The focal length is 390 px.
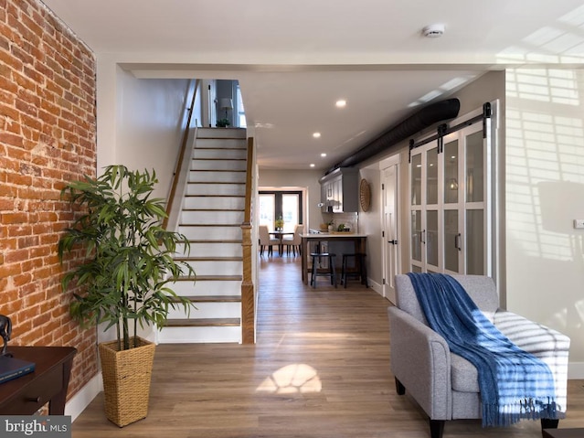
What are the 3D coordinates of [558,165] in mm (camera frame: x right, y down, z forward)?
(2151, -427, 3160)

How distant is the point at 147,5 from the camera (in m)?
2.36

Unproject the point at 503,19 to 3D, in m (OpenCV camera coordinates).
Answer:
(1.37, -1.29, 2.55)

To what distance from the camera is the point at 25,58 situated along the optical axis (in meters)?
2.16

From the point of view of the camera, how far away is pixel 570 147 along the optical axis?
3.16 meters

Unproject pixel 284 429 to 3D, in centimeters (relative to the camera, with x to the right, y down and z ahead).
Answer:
(-5, 132, 245)

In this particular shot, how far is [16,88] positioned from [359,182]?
21.3 ft

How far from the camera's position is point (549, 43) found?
9.46 ft

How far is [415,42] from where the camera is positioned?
9.42 ft

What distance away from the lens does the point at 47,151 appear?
236cm

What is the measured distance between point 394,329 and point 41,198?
8.01 feet

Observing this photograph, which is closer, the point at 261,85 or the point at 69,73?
the point at 69,73

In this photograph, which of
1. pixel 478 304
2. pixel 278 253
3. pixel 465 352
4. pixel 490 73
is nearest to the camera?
pixel 465 352

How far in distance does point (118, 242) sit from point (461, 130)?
3.20 m

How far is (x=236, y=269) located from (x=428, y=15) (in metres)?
3.32

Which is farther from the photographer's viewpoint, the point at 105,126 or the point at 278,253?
the point at 278,253

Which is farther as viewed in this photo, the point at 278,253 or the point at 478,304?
the point at 278,253

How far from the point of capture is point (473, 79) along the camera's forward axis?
3591 mm

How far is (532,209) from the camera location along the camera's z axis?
317 centimetres

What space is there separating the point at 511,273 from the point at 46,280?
11.0 ft

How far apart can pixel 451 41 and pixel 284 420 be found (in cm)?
289

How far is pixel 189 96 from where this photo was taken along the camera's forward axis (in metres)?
6.54

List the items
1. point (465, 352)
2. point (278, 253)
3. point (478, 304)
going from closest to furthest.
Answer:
point (465, 352), point (478, 304), point (278, 253)
